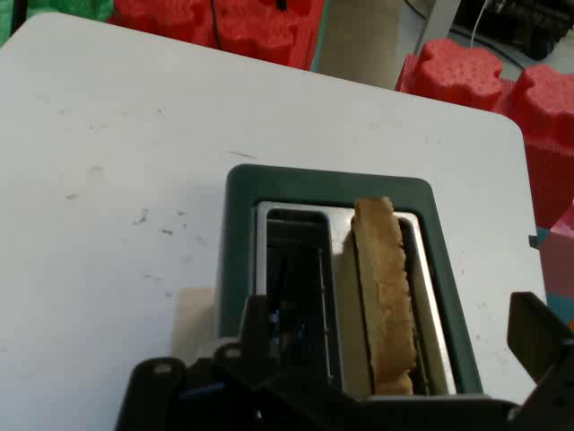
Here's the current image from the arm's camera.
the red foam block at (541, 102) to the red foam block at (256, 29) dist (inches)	17.5
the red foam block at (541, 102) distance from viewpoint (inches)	30.8
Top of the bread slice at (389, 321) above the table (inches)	8.7
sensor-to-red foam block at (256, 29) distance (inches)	34.5
